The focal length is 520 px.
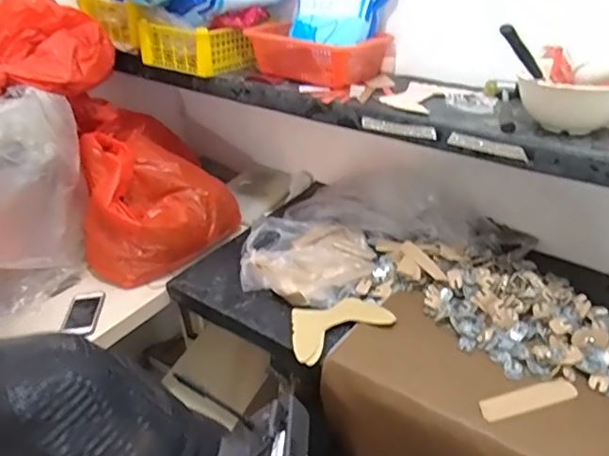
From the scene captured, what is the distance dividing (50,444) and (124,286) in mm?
953

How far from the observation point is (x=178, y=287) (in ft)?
3.988

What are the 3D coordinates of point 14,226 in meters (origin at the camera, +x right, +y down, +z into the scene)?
(-0.614, -0.004, 1.143)

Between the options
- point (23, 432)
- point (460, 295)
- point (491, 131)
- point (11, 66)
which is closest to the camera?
point (23, 432)

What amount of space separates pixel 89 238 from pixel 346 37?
0.756 metres

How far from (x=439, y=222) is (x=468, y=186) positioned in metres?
0.153

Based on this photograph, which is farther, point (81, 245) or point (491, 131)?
point (81, 245)

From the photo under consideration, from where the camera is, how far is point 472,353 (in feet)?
3.163

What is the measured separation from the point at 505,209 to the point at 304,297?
59.0 centimetres

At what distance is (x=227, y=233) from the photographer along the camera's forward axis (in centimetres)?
137.5

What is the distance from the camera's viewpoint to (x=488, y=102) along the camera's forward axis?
42.03 inches

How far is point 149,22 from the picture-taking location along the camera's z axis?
128.3cm

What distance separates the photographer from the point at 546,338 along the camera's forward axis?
3.175 feet

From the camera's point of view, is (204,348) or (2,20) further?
(204,348)

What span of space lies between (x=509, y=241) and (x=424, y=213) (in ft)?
0.708

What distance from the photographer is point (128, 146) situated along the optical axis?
4.439 ft

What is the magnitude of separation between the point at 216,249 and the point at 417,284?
527mm

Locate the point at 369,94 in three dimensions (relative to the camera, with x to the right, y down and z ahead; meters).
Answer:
(0.142, -0.290, 1.133)

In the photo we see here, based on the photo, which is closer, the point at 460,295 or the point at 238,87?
the point at 460,295

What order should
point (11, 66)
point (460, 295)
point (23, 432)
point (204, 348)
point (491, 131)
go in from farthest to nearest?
point (204, 348)
point (11, 66)
point (460, 295)
point (491, 131)
point (23, 432)

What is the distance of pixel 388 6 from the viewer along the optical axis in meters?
1.218

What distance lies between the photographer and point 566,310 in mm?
991

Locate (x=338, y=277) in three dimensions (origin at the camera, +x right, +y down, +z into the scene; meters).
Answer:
(0.077, 0.112, 1.175)
